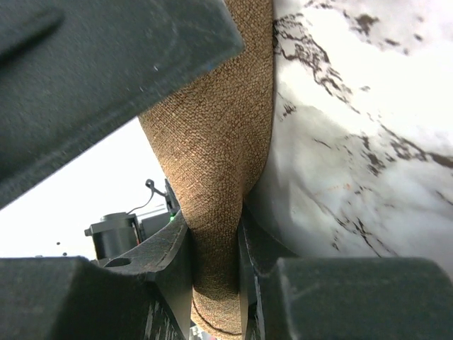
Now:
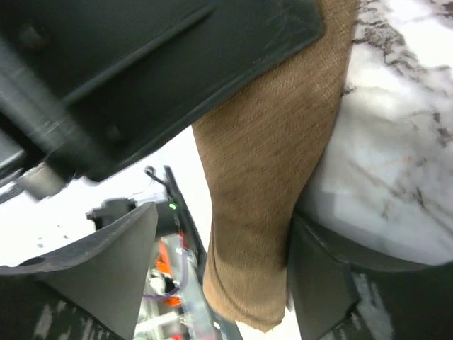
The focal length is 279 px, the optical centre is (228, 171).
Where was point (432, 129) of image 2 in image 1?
[363, 154]
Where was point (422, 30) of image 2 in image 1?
[341, 47]
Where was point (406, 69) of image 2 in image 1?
[333, 89]
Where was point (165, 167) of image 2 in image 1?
[165, 180]
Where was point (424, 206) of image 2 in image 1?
[366, 238]
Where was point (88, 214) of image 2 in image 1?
[86, 231]
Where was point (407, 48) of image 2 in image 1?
[331, 66]
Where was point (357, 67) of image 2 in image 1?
[294, 84]
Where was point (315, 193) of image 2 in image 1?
[276, 215]
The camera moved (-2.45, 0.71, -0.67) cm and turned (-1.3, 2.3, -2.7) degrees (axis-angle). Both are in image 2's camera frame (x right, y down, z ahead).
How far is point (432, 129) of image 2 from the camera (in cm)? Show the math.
In image 1: (363, 154)
Lens distortion: small
Corrected for the turn = (363, 154) rotated by (1.3, -2.3, 2.7) degrees = (350, 154)
Disparity in x = 350 − 432 = -82 px
Pixels from centre = 350 − 228 = 122 px
Depth = (focal length × move right − pixels from centre × move ahead) / disparity = (279 × (-2.45) − 122 × (-0.67)) / (-82) = (-683.55 − (-81.74)) / (-82) = -601.81 / (-82) = 7.3 cm
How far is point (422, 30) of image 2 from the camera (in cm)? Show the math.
In image 1: (341, 47)
Lens distortion: small
Corrected for the turn = (341, 47) rotated by (1.3, -2.3, 2.7) degrees = (335, 47)
Disparity in x = 335 − 422 = -87 px
Pixels from centre = 335 − 228 = 107 px
Depth = (focal length × move right − pixels from centre × move ahead) / disparity = (279 × (-2.45) − 107 × (-0.67)) / (-87) = (-683.55 − (-71.69)) / (-87) = -611.86 / (-87) = 7.0 cm
